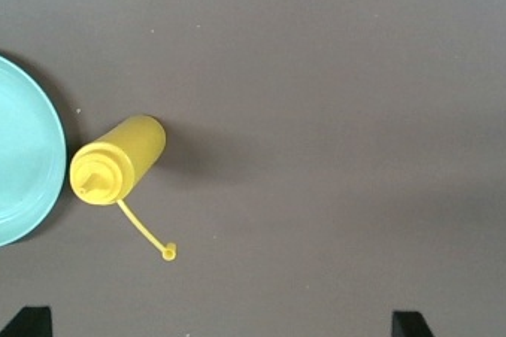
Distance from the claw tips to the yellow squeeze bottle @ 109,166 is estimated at 0.27 m.
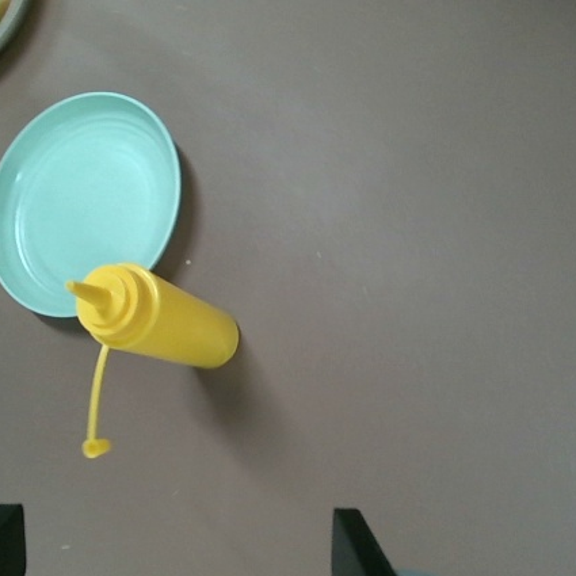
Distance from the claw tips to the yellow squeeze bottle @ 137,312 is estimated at 0.13 m.
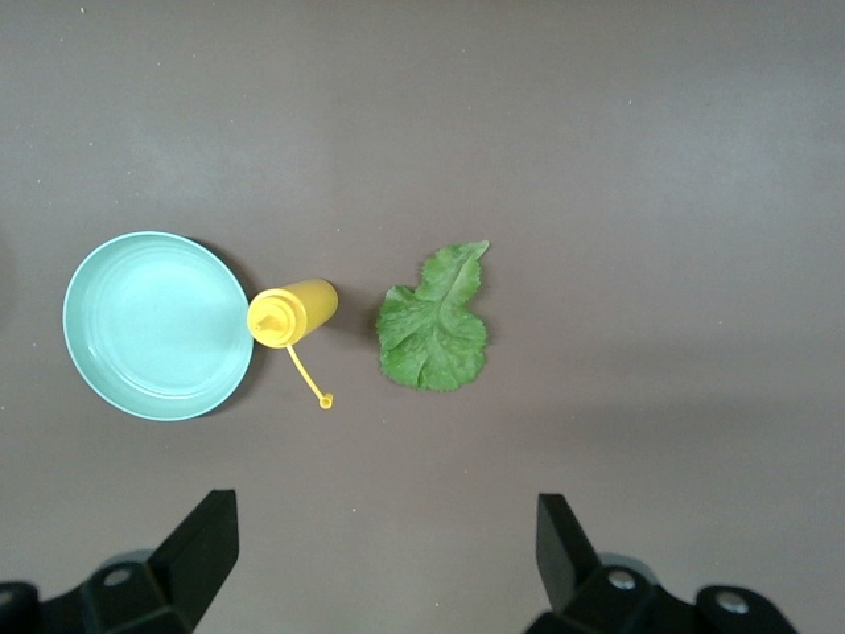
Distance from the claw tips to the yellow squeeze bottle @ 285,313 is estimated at 0.25 m.
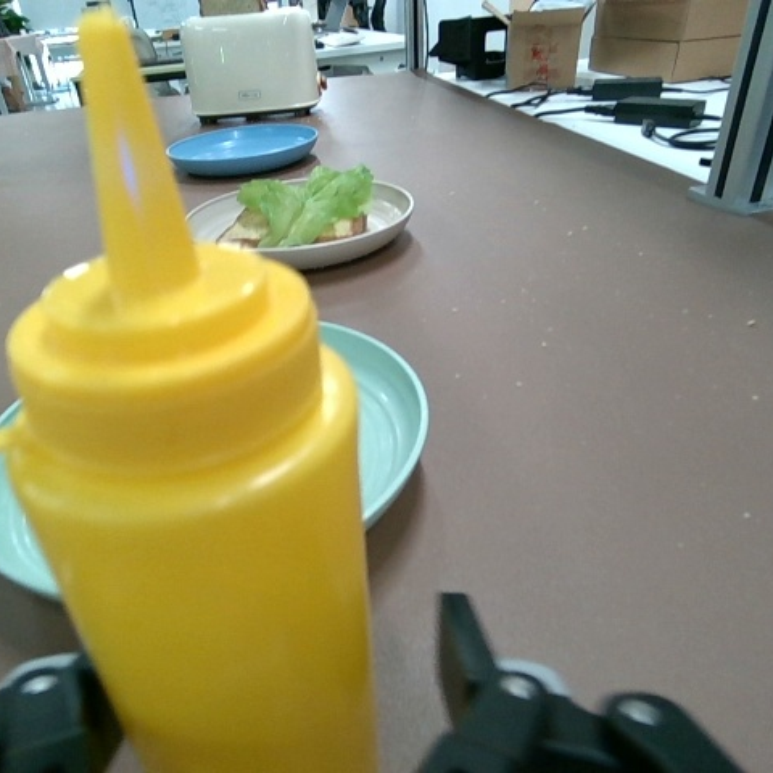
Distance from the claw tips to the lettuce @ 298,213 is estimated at 0.39 m.
